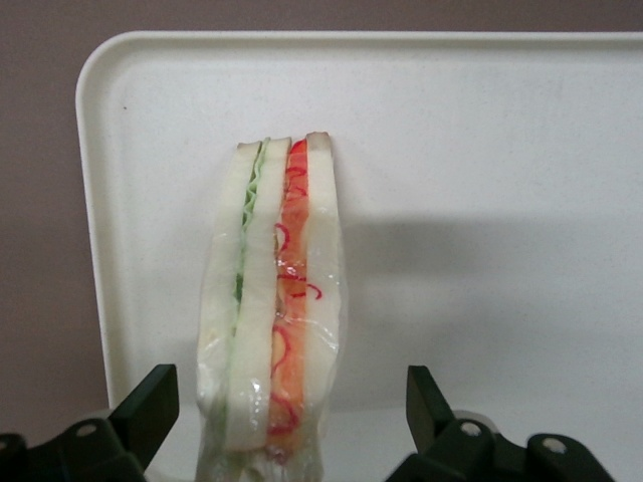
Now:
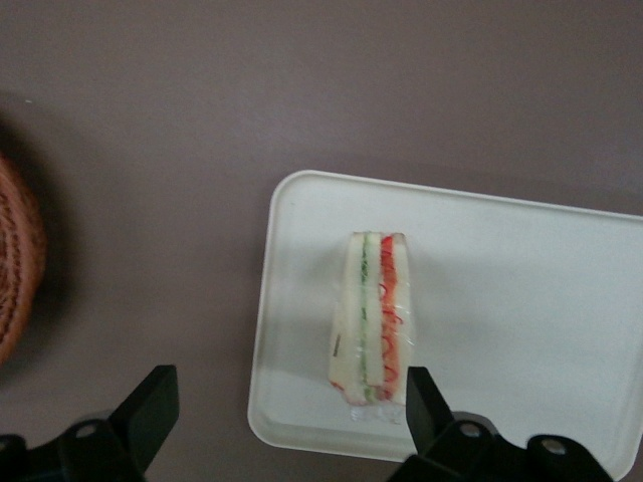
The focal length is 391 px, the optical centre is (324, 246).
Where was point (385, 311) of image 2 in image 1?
[284, 277]
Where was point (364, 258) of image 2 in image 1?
[252, 183]
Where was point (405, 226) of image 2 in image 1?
[331, 120]
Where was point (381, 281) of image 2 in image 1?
[280, 220]
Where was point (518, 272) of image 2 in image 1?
[551, 181]
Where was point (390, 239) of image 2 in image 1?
[303, 145]
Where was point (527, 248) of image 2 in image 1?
[564, 133]
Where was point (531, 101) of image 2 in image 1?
out of view
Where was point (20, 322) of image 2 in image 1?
out of view
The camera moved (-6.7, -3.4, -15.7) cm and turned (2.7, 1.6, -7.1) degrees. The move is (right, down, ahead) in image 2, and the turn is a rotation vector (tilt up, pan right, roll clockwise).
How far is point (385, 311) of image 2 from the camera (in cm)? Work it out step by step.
Same point in image 1: (284, 277)
Lens distortion: small
Corrected for the turn = (284, 277) rotated by (-2.7, -1.6, 7.1) degrees = (268, 290)
Disparity in x = 268 - 385 = -117 px
Pixels from centre = 268 - 324 = -56 px
Depth = (focal length × move right - pixels from centre × move ahead) / disparity = (391 × (-6.7) - (-56) × (-15.7)) / (-117) = (-2619.7 - 879.2) / (-117) = -3498.9 / (-117) = 29.9 cm
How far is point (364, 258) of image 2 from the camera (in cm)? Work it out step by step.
Same point in image 1: (252, 183)
Lens distortion: small
Corrected for the turn = (252, 183) rotated by (-2.7, -1.6, 7.1) degrees = (248, 192)
Disparity in x = 248 - 364 = -116 px
Pixels from centre = 248 - 324 = -76 px
Depth = (focal length × move right - pixels from centre × move ahead) / disparity = (391 × (-6.7) - (-76) × (-15.7)) / (-116) = (-2619.7 - 1193.2) / (-116) = -3812.9 / (-116) = 32.9 cm
